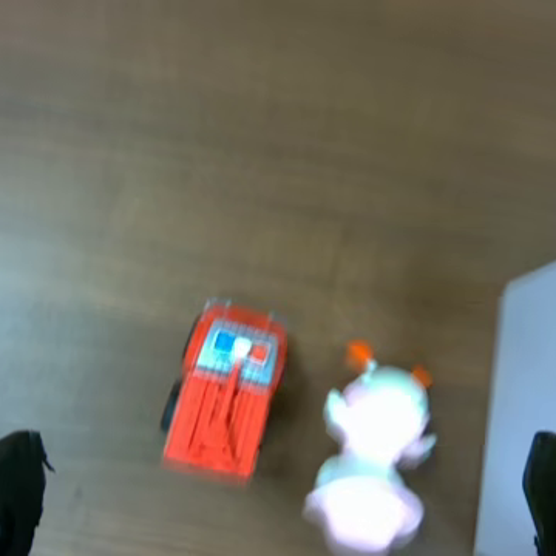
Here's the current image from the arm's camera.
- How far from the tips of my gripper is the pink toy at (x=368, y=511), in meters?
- 0.205 meters
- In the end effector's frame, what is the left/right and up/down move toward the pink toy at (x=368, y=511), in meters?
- 0.044 meters to the right; 0.162 meters down
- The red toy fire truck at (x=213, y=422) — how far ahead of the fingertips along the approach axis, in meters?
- 0.126 meters
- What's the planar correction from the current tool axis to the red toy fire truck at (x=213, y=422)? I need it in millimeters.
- 38 millimeters to the left; 105 millimeters down
